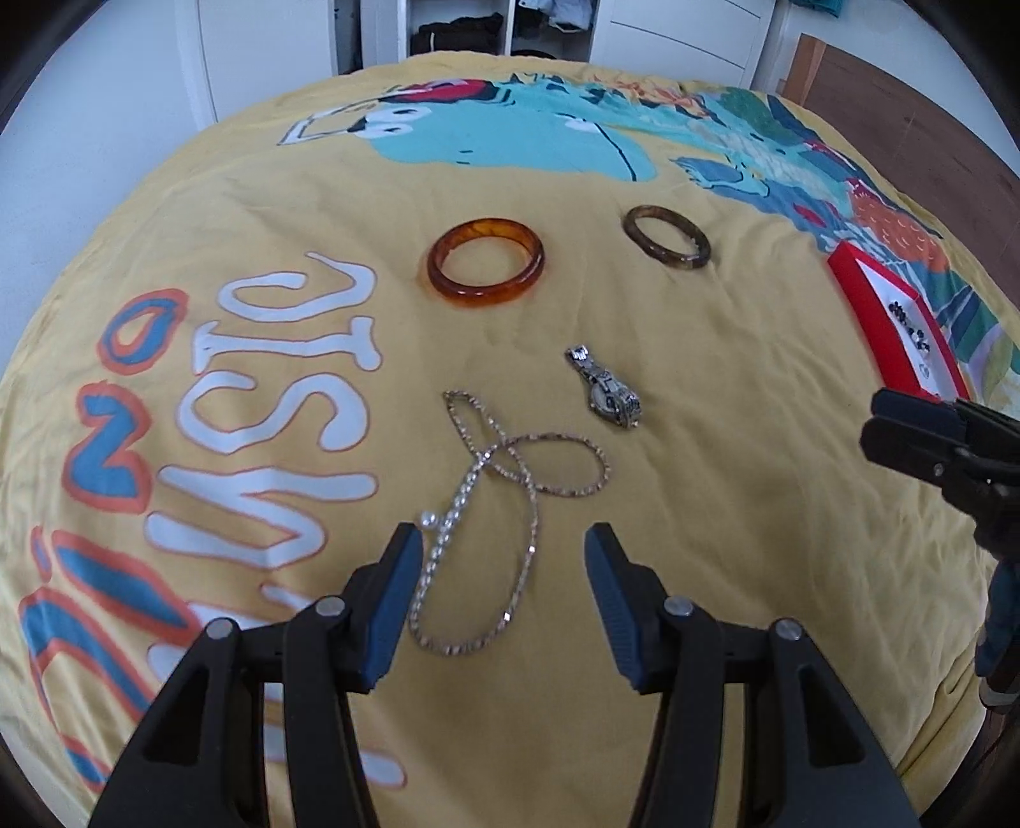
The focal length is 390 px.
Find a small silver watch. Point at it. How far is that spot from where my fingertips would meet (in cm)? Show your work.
Where the fingertips would meet: pixel (504, 531), depth ≈ 13.1 cm
Small silver watch: pixel (606, 395), depth ≈ 19.3 cm
Ahead = object depth - fingertip depth = 19.3 - 13.1 = 6.2 cm
Right of the fingertips ≈ 5.2 cm
Down from the fingertips ≈ -5.2 cm
Straight-line distance = √(ahead² + right² + down²) = √(6.2² + 5.2² + (-5.2)²) = 9.6 cm
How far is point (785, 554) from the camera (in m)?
0.154
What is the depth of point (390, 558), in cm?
9.5
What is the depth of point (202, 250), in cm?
22.5
